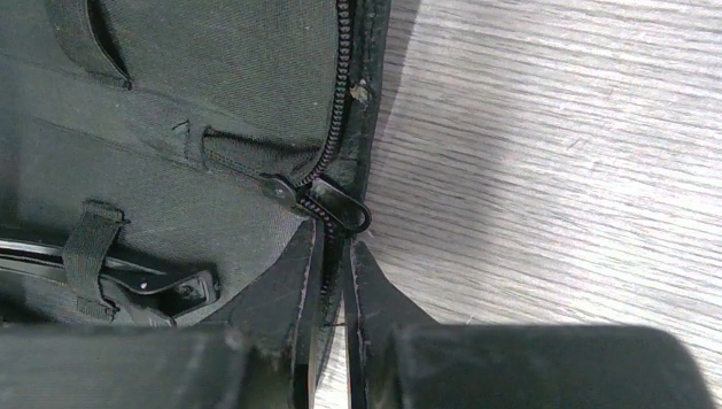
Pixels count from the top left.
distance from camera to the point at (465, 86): 0.131 m
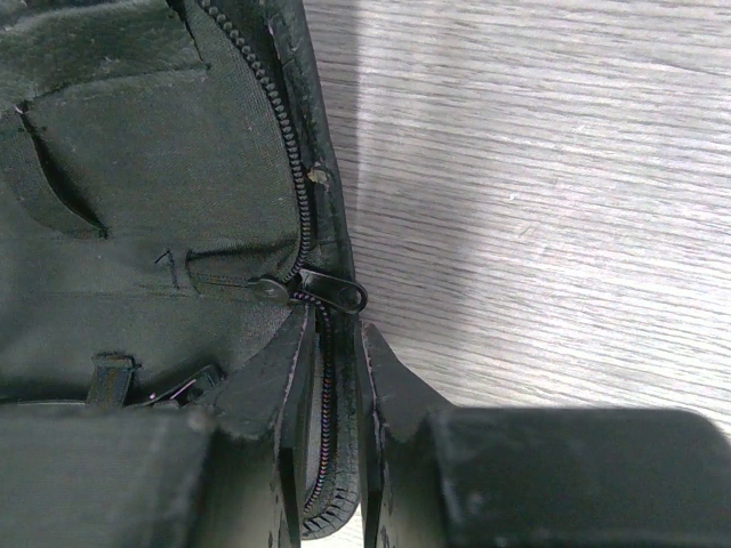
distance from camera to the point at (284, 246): 0.141 m
